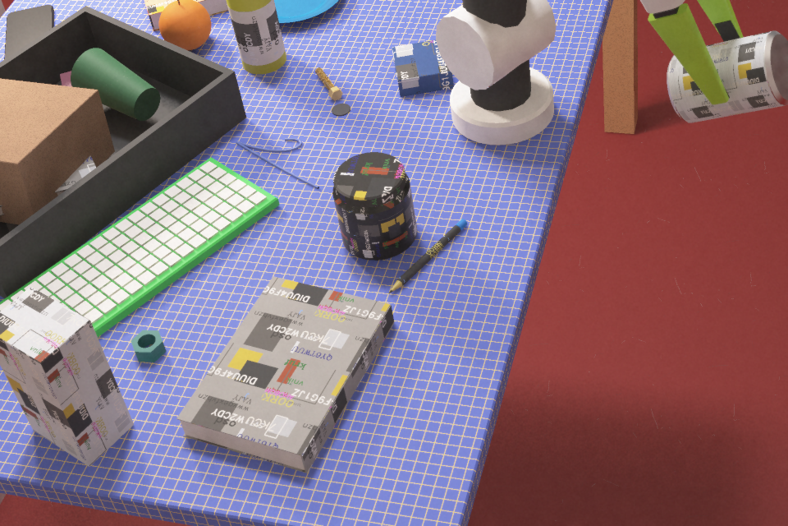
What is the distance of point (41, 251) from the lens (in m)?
1.56

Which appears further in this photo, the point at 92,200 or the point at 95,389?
the point at 92,200

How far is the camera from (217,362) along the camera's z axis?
4.610ft

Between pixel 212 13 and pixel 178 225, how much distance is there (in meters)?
0.47

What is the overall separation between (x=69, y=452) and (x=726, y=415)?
1.44m

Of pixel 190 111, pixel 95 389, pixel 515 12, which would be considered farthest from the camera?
pixel 190 111

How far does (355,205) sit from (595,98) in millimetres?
1812

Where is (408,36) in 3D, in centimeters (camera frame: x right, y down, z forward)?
(2.0, -31.2, 183.7)

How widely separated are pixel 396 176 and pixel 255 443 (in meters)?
0.34

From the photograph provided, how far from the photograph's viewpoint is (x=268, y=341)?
4.649 feet

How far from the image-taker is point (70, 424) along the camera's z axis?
4.316 feet

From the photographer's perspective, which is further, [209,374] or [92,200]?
[92,200]

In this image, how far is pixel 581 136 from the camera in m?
3.08

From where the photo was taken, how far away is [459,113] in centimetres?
164.7

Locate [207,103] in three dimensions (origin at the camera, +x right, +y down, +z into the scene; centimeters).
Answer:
(-23.7, -20.1, 168.5)

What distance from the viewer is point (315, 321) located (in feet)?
4.69

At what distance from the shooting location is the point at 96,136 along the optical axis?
167.7cm
